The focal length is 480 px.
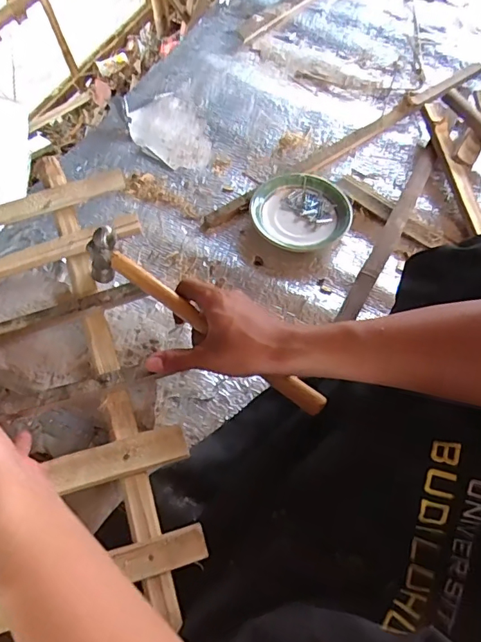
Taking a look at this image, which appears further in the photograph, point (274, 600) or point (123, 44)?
point (123, 44)

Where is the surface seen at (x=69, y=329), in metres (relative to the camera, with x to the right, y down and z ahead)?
(-0.172, 0.008, 0.483)

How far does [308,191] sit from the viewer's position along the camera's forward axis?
0.668 metres

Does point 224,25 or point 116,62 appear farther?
point 116,62

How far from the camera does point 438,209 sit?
653 mm

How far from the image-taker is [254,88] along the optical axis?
2.481ft

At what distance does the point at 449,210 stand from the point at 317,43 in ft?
1.277

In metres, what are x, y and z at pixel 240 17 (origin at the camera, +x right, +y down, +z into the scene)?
(-0.001, -0.529, 0.838)

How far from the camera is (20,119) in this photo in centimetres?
92.4

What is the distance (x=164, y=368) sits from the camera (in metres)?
0.427

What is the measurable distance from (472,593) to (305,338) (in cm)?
21.7

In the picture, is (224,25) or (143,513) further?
(224,25)

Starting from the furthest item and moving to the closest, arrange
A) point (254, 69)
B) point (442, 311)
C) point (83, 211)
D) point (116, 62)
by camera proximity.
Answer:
point (116, 62), point (254, 69), point (83, 211), point (442, 311)

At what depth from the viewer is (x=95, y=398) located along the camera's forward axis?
43.2cm

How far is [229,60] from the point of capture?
78.8 centimetres

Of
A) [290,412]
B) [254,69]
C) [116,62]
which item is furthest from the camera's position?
[116,62]

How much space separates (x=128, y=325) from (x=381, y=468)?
0.906 ft

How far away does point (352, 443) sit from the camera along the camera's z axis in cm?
41.5

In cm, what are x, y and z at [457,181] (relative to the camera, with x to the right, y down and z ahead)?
(29.1, -18.8, 64.4)

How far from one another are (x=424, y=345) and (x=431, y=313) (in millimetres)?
30

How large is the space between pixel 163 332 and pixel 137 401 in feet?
0.269

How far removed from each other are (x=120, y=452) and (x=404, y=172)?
0.544 m

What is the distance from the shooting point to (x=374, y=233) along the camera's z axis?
0.642 meters
